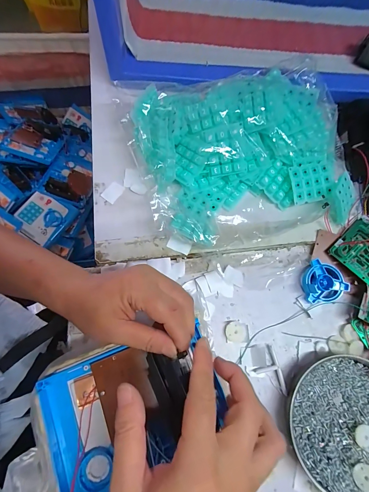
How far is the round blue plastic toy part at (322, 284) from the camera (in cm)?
32.0
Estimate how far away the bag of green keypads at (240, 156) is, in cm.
33.3
